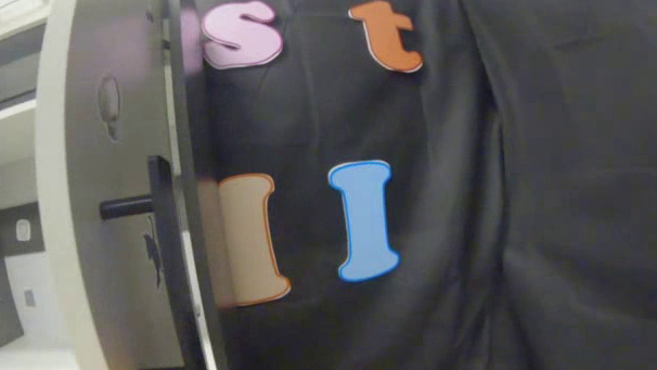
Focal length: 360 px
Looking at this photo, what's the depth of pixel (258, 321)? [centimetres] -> Looks like 69 centimetres.
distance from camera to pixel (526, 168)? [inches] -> Maybe 30 inches.
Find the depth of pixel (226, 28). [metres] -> It's roughly 0.74 metres from the lens.
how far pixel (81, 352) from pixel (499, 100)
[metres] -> Roughly 0.98 metres in a straight line.
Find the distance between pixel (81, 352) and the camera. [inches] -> Estimated at 4 inches.
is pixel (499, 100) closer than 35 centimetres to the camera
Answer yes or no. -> No
